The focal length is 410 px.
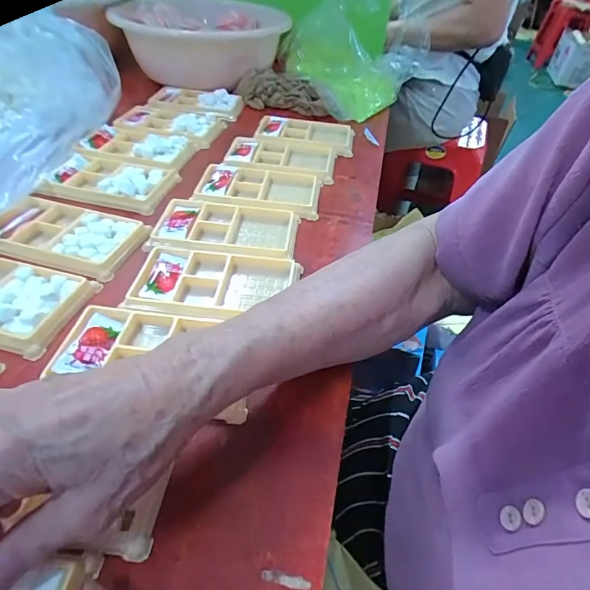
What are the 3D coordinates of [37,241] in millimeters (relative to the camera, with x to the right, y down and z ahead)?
(-236, -49, 380)

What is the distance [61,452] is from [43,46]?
0.51 m

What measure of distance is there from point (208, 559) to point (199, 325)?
154mm

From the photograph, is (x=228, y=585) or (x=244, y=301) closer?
(x=228, y=585)

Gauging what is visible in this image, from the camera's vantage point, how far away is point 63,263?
35.2 centimetres

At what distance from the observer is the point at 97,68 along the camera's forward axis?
524 mm

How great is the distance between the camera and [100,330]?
11.80 inches

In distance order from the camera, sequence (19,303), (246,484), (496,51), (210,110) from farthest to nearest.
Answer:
(496,51) > (210,110) > (19,303) > (246,484)

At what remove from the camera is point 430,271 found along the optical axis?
277 mm

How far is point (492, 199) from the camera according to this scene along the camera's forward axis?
239 millimetres

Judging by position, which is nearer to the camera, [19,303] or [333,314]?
[333,314]

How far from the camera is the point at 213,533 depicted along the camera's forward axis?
0.22m

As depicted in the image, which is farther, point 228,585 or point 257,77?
point 257,77

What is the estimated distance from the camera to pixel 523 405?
0.690 ft

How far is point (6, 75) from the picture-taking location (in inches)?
21.05

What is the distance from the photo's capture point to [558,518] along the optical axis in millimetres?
198

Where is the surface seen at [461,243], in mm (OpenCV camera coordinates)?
(105, -32, 257)

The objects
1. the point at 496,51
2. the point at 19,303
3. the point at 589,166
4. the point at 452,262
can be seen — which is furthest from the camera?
the point at 496,51

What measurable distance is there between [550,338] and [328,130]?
46.5 cm

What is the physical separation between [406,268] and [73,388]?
19.9 cm

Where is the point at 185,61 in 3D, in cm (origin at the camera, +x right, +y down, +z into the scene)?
(-17.2, -36.8, 64.9)

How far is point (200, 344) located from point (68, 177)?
34.4 centimetres

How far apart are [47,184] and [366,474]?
42.4cm
